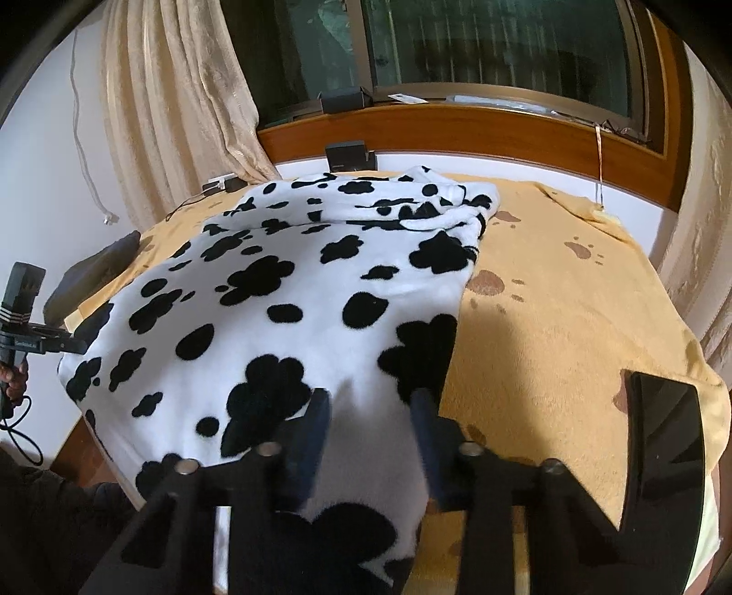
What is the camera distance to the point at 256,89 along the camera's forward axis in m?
0.622

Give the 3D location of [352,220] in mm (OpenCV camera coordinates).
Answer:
(-21, -132, 357)

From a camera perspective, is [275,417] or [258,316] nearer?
[275,417]

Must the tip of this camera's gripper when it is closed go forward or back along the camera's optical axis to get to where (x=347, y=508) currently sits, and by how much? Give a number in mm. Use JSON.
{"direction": "back", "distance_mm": 25}

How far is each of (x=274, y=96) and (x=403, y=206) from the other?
813mm

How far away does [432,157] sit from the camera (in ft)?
1.828

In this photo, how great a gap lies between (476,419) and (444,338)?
55mm

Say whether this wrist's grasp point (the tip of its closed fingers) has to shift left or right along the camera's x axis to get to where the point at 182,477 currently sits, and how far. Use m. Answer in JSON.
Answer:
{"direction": "left", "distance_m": 0.056}

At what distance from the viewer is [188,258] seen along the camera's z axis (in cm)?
35.7

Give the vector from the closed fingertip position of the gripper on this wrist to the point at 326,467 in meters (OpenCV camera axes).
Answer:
(-0.021, 0.033, -0.009)

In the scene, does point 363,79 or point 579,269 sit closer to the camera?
point 579,269

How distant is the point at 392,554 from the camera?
0.288 ft

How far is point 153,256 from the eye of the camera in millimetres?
446

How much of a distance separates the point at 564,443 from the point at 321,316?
0.192m

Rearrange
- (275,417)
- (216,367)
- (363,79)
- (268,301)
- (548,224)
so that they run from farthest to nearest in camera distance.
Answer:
(363,79), (548,224), (268,301), (216,367), (275,417)

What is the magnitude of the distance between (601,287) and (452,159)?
46.1 cm

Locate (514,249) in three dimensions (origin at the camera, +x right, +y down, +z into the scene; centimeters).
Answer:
(16.9, -8.1, 28.8)

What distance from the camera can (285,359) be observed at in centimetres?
18.3

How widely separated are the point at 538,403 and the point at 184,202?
44.54 inches

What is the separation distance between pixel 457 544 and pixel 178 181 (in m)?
1.188

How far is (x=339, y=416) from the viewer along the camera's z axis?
5.57 inches

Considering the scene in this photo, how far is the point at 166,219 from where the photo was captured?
2.205 feet

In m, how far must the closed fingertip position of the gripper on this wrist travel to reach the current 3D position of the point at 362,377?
0.031

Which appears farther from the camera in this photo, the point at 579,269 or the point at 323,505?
the point at 579,269

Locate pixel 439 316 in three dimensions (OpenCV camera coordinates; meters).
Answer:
(0.049, -0.003, 0.190)

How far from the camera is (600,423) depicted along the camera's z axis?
128mm

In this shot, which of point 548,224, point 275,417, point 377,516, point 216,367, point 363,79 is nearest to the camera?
point 377,516
